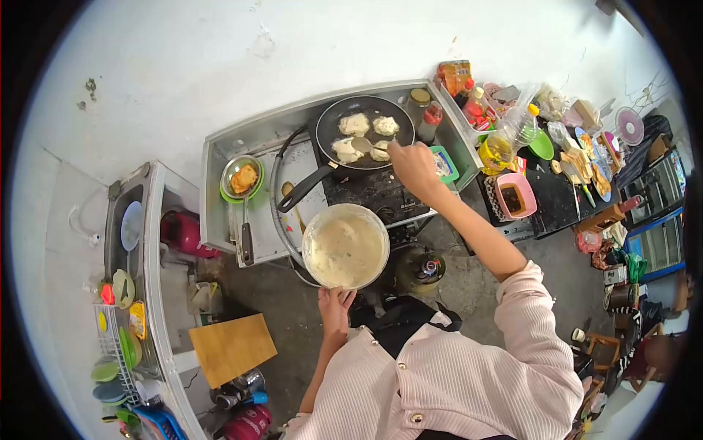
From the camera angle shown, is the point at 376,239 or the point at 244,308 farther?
the point at 244,308

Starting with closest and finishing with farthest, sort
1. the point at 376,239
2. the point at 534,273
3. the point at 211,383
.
the point at 534,273 → the point at 376,239 → the point at 211,383

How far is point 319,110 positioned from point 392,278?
95.9cm

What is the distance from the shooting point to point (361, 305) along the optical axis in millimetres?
1272

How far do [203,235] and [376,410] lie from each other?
1.852 ft

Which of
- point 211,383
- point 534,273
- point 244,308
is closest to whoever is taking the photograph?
point 534,273

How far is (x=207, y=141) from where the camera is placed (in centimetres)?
59.1

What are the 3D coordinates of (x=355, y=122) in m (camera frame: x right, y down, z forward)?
(-0.002, -0.289, 0.587)

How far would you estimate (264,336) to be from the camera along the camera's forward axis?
1.109 m

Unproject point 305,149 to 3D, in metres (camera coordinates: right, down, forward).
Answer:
(-0.183, -0.272, 0.759)

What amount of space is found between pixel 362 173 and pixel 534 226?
619 millimetres

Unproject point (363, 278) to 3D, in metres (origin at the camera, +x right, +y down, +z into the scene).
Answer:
(0.016, 0.118, 0.499)

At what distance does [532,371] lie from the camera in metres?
0.136

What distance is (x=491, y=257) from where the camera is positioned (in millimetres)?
306

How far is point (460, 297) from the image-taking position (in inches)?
50.48

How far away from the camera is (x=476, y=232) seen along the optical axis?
31.5 cm

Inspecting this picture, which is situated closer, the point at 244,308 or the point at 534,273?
the point at 534,273

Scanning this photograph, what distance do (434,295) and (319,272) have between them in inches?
40.43

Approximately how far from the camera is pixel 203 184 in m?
0.553

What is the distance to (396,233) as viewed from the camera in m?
1.216

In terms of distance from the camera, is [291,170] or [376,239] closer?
[376,239]

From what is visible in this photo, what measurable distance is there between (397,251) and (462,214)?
911 mm

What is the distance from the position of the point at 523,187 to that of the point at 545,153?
0.233 m
